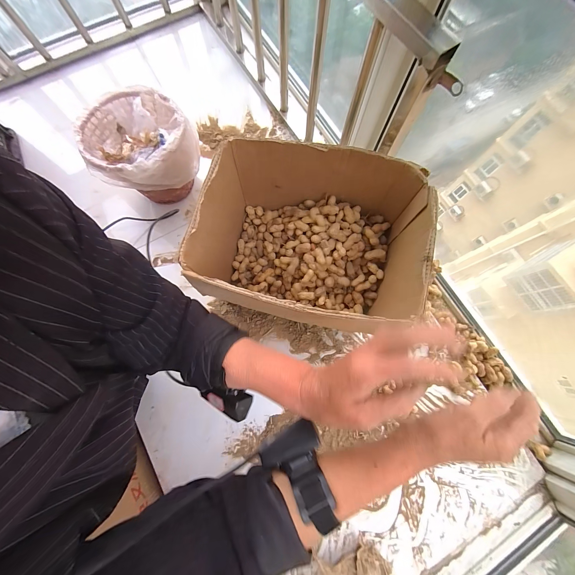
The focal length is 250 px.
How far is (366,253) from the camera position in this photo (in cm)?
48.3

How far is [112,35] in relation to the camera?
73.3 cm

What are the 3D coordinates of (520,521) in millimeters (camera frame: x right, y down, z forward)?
(453, 454, 482)

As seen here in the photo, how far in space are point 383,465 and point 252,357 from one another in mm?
171

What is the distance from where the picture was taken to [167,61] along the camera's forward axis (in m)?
0.81

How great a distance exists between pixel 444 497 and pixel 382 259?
48.4cm

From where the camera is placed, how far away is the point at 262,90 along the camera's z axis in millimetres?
707

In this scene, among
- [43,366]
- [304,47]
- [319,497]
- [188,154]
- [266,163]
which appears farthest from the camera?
[304,47]

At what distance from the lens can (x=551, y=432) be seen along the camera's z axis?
50.9cm

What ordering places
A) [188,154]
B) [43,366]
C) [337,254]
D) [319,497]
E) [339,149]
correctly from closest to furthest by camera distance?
[43,366] → [319,497] → [339,149] → [337,254] → [188,154]

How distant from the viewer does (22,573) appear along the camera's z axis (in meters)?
0.14

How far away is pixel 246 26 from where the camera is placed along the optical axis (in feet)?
2.68

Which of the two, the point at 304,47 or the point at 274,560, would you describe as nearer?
the point at 274,560

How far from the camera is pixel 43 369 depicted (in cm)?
15.2

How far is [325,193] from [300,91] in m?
0.45

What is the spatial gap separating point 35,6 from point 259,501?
1.22m

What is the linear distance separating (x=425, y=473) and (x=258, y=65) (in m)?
1.04

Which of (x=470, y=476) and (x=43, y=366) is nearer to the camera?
(x=43, y=366)

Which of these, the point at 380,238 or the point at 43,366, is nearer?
the point at 43,366

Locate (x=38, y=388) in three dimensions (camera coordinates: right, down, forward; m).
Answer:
(-0.151, 0.061, 0.150)

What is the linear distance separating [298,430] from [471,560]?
0.51 metres

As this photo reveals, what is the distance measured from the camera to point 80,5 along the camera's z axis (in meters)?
0.68

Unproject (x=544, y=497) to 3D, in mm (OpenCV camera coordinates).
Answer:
(506, 414, 489)
